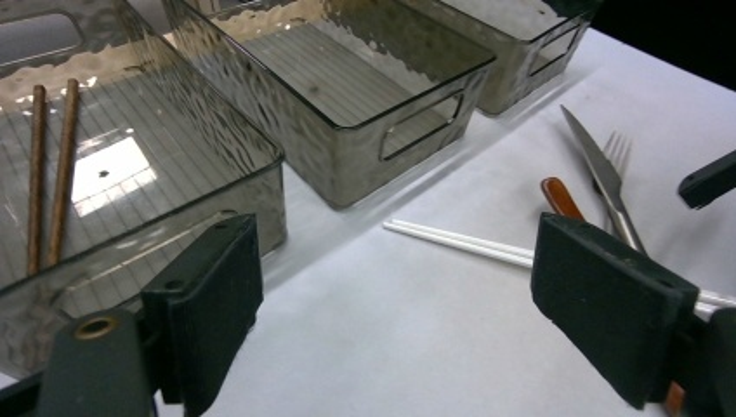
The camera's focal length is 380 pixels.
- proximity winner the point at column 733, row 198 vs the point at column 242, row 247: The point at column 242, row 247.
- the point at column 577, row 54 vs the point at column 445, row 129 nearer: The point at column 445, row 129.
- farther from lens, the point at column 179, row 325 or the point at column 674, row 89: The point at column 674, row 89.
- the point at column 499, row 94 observed depth: 342 millimeters.
- the point at column 445, row 129 / the point at column 674, row 89 distance: 322 millimeters.
